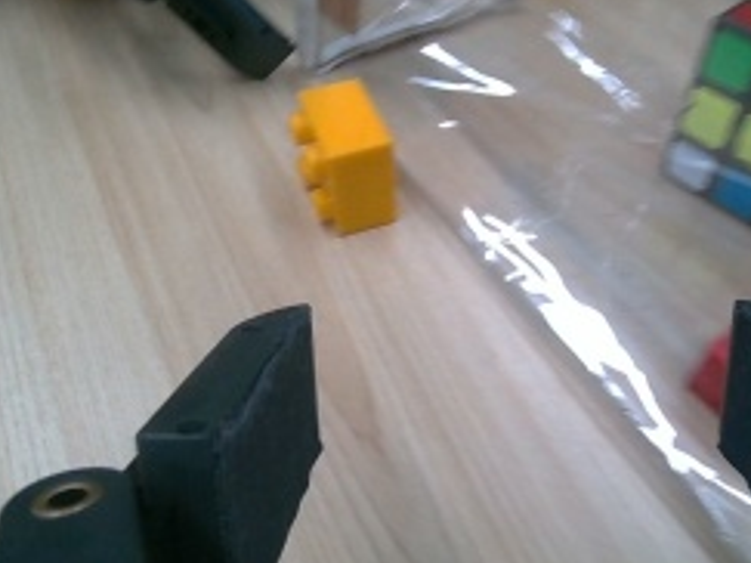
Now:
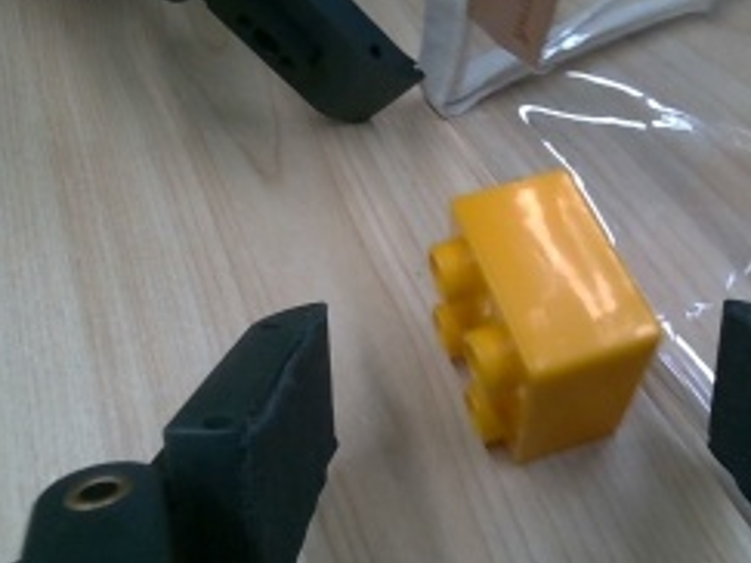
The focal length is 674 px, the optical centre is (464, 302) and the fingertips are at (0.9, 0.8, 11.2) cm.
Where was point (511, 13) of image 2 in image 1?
[339, 8]
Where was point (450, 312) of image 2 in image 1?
[302, 157]
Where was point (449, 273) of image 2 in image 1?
[296, 128]
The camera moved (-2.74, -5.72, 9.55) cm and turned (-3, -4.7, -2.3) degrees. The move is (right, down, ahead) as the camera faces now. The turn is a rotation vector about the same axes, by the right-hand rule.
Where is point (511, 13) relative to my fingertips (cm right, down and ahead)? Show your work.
Match in image 1: (339, 8)
Lens distortion: small
With the camera's turn undone = (339, 8) rotated by (3, 4.7, 2.3) degrees = (406, -35)
Disparity in x = 406 - 511 = -105 px
Pixels from centre = 406 - 464 = -58 px
Depth = (focal length * move right - pixels from centre * move ahead) / disparity = (674 * (-2.74) - (-58) * 9.55) / (-105) = (-1846.76 - (-553.9)) / (-105) = -1292.86 / (-105) = 12.3 cm
Right of the camera = (x - centre x) * depth / focal length = (511 - 464) * 12.3 / 674 = 0.9 cm
Down from the camera = (y - centre y) * depth / focal length = (13 - 302) * 12.3 / 674 = -5.3 cm
From the fingertips = (right, down, depth) - fingertips = (0.9, -5.3, 12.3) - (0.9, 0.8, 11.2) = (0.0, -6.1, 1.1) cm
Is that point where the fingertips would close? no
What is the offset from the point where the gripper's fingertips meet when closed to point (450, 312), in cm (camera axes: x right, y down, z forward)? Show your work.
Match in image 1: (302, 157)
Lens distortion: small
With the camera's turn undone = (302, 157) rotated by (3, 4.7, 2.3) degrees = (364, 117)
Disparity in y = 117 - 312 = -195 px
Pixels from centre = 117 - 302 = -185 px
Depth = (focal length * move down - pixels from centre * move ahead) / disparity = (674 * (-5.72) - (-185) * 9.55) / (-195) = (-3855.28 - (-1766.75)) / (-195) = -2088.53 / (-195) = 10.7 cm
Right of the camera = (x - centre x) * depth / focal length = (450 - 464) * 10.7 / 674 = -0.2 cm
Down from the camera = (y - centre y) * depth / focal length = (312 - 302) * 10.7 / 674 = 0.2 cm
From the fingertips = (right, down, depth) - fingertips = (-0.2, 0.2, 10.7) - (0.9, 0.8, 11.2) = (-1.1, -0.6, -0.5) cm
Is that point where the fingertips would close? yes
